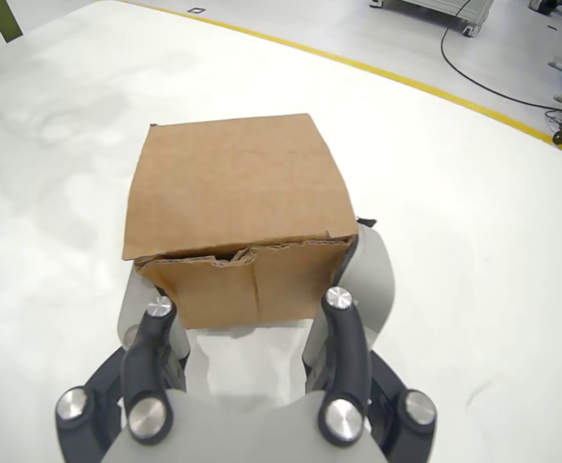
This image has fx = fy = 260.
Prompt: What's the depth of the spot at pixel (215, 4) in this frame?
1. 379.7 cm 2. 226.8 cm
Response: 2.

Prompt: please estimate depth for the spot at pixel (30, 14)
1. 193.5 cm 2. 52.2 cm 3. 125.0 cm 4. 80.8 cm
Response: 1.

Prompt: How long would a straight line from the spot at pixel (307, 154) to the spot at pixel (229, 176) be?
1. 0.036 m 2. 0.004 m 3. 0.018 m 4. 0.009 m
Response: 1.

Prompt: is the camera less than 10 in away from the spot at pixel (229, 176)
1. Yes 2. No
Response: 1.

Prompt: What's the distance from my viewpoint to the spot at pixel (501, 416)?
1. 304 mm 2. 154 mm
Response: 2.

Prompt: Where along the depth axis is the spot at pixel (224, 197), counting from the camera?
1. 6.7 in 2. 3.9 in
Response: 2.

